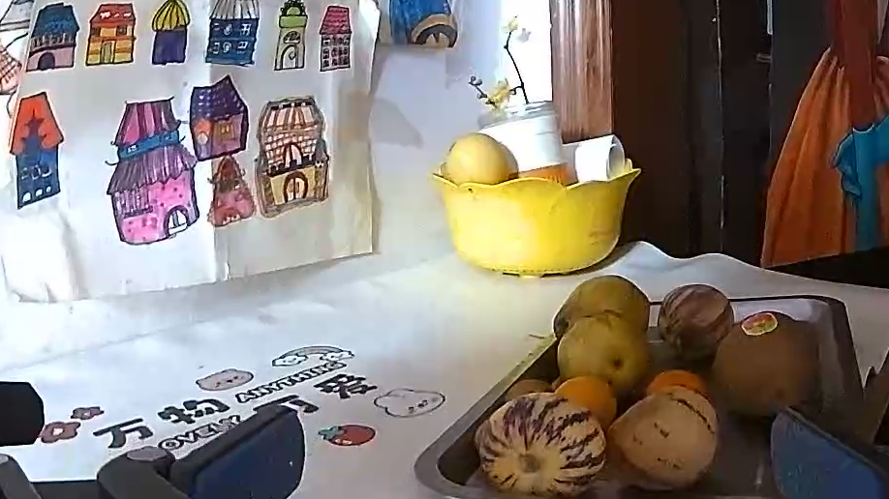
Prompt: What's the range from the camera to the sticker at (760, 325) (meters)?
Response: ~0.363m

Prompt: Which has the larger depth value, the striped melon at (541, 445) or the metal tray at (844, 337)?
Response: The metal tray

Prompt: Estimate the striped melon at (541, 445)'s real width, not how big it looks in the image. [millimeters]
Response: ~54mm

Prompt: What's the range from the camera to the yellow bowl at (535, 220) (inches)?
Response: ~25.9in

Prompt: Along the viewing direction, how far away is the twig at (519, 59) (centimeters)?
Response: ~82.6cm

